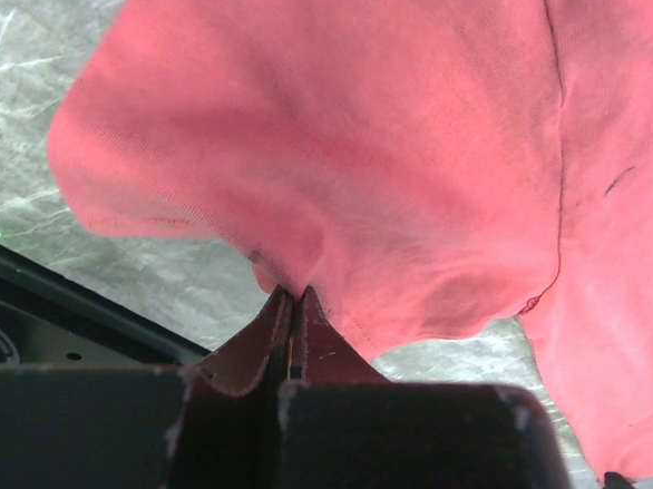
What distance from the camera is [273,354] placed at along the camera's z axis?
87 mm

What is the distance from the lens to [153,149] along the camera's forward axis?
0.12 m

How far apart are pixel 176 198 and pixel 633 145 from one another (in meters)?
0.16

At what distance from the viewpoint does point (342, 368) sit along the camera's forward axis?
8.0 cm

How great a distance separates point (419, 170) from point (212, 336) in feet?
0.41

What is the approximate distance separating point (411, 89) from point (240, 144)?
5.4cm

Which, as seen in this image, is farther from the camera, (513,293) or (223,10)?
(513,293)

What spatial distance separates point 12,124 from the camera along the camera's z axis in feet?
0.41

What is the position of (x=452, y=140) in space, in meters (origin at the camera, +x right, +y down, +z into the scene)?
(0.042, -0.035, 0.146)

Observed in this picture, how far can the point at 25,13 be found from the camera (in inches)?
4.15

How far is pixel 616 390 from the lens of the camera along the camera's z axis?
0.29 meters

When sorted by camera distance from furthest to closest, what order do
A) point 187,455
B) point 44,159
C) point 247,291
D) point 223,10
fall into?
point 247,291, point 44,159, point 223,10, point 187,455

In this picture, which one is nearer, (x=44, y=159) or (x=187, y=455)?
(x=187, y=455)

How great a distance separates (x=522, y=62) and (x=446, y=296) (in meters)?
0.10

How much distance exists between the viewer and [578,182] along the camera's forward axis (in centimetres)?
16.6

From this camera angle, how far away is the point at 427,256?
0.590 ft

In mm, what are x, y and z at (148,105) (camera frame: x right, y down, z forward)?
(-50, -39, 122)

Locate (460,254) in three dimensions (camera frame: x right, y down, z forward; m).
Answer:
(0.055, 0.004, 0.179)

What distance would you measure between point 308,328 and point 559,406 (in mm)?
270

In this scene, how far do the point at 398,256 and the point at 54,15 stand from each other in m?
0.14

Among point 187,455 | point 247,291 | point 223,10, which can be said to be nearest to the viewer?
point 187,455

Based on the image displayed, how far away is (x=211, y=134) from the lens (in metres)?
0.13

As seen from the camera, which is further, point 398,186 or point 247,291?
point 247,291
